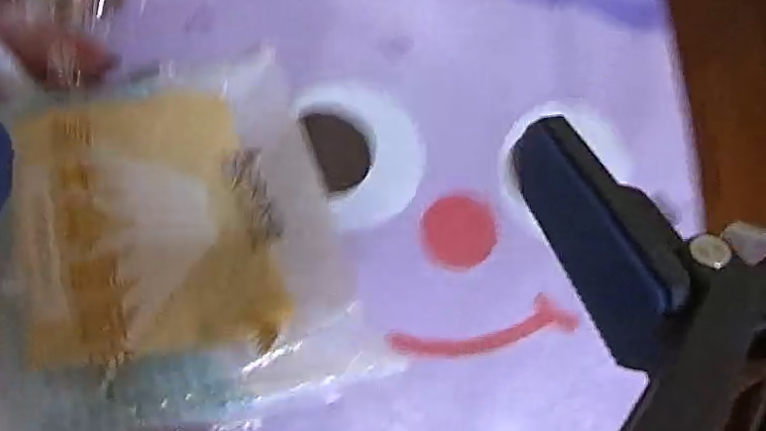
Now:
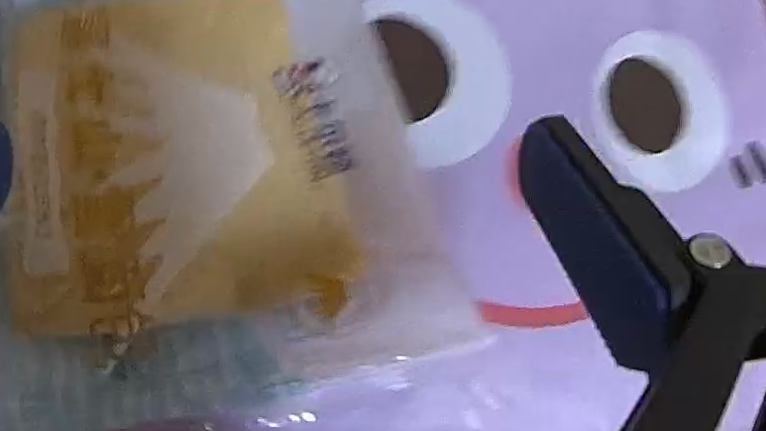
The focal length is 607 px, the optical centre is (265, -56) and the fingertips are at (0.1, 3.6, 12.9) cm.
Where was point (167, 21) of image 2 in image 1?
[135, 122]
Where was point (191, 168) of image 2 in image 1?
[159, 238]
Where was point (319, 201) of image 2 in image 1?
[259, 261]
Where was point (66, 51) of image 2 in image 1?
[57, 147]
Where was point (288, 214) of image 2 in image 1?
[235, 271]
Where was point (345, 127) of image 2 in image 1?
[278, 203]
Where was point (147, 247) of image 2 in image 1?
[127, 299]
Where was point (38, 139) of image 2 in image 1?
[39, 217]
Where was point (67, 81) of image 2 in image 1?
[59, 172]
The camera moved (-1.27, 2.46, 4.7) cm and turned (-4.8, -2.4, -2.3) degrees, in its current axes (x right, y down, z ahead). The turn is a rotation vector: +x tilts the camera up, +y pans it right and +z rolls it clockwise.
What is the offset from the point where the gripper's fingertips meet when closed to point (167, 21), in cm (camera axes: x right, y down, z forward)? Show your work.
Same point in image 1: (135, 122)
Lens distortion: too large to triangulate
Depth ≈ 17.8 cm
Right of the camera = (x − centre x) × depth / focal length = (167 − 265) × 17.8 / 607 = -2.9 cm
Down from the camera = (y − centre y) × depth / focal length = (21 − (-56)) × 17.8 / 607 = 2.3 cm
Offset = (right, down, depth) − fingertips = (-2.9, 2.3, 17.8) − (0.1, 3.6, 12.9) = (-3.0, -1.3, 4.9) cm
Would closing now pinch that exact spot? no
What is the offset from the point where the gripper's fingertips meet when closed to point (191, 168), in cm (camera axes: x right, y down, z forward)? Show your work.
Same point in image 1: (159, 238)
Lens distortion: too large to triangulate
Depth ≈ 14.6 cm
Right of the camera ≈ -1.9 cm
Down from the camera ≈ 5.7 cm
Offset = (right, down, depth) − fingertips = (-1.9, 5.7, 14.6) − (0.1, 3.6, 12.9) = (-2.0, 2.1, 1.7) cm
Would closing now pinch that exact spot? no
